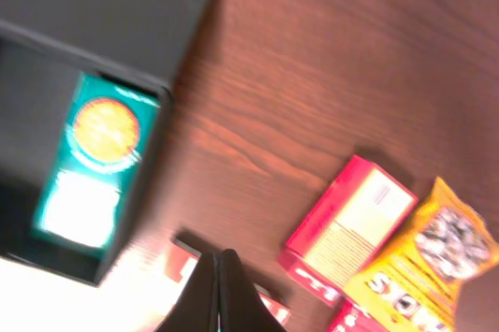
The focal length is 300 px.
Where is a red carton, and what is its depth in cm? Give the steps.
Pixel: (363, 206)
Opposite edges: (302, 284), (388, 175)
Apparent size = √((388 − 302)² + (284 − 175)²) = 139 px
Real size ≈ 13.8 cm
Distance from the camera = focal length × real size / apparent size = 300 × 13.8 / 139 = 29.8 cm
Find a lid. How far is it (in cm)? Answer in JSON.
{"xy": [124, 33], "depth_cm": 24.8}
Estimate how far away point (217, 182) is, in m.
0.332
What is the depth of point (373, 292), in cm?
31.1
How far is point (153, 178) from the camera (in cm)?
32.8
